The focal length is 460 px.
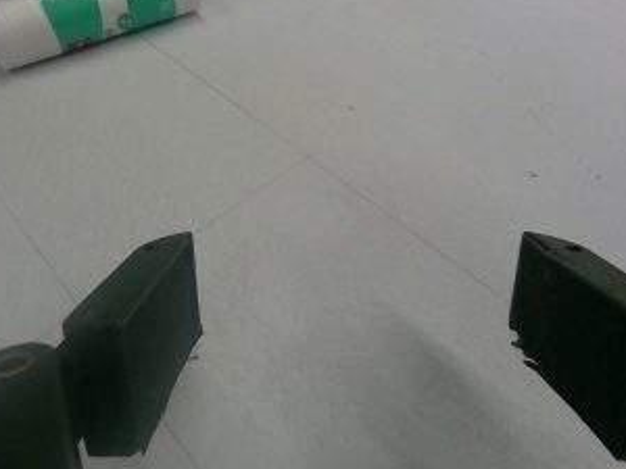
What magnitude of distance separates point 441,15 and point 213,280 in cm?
18.8

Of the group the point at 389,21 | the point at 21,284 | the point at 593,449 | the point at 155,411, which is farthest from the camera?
the point at 389,21

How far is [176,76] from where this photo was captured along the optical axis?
20.2cm

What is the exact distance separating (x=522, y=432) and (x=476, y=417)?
0.038 ft

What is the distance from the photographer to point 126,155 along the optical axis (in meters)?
0.172

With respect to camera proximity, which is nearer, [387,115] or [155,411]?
[155,411]

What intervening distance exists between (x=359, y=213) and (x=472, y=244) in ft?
0.127

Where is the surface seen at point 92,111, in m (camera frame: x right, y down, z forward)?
(-0.091, -0.051, 0.187)

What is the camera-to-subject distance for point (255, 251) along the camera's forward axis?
147mm

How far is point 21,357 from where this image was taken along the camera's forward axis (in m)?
0.063

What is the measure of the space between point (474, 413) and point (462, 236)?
2.27 inches

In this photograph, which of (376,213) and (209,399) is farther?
(376,213)

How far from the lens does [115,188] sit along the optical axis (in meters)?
0.162

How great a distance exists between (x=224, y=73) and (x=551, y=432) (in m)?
0.182

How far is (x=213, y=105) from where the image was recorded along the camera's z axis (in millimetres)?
190

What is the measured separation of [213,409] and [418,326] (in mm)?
61

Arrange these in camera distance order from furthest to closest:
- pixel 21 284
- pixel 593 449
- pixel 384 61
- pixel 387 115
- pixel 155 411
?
1. pixel 384 61
2. pixel 387 115
3. pixel 21 284
4. pixel 593 449
5. pixel 155 411

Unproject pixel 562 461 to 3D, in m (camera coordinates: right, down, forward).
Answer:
(0.062, 0.056, 0.111)

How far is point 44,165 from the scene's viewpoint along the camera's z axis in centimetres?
16.8

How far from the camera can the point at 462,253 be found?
14.7cm

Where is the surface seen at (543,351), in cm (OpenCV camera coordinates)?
(4.5, 2.3, 8.8)

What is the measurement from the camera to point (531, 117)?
0.188m

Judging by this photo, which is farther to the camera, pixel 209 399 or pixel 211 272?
pixel 211 272
